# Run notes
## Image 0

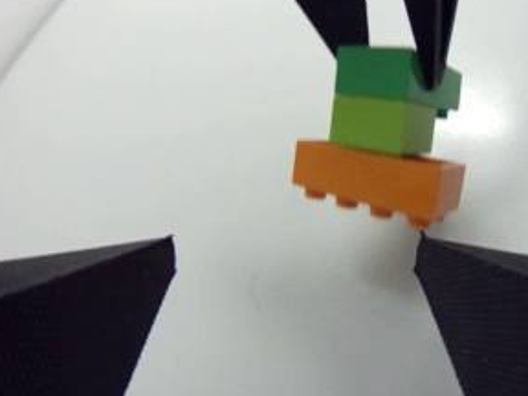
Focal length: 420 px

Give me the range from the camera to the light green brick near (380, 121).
roughly 14.7 centimeters
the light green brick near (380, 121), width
roughly 1.9 centimeters
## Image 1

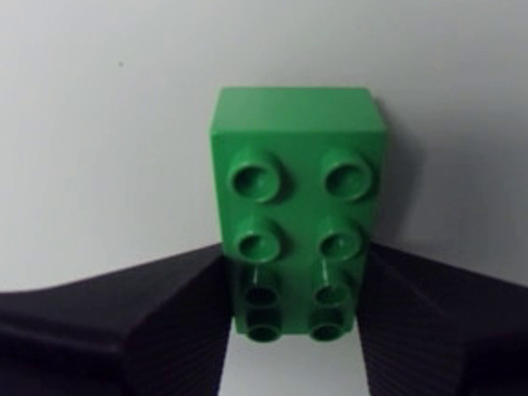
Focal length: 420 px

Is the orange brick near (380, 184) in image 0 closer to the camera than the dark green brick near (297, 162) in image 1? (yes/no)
no
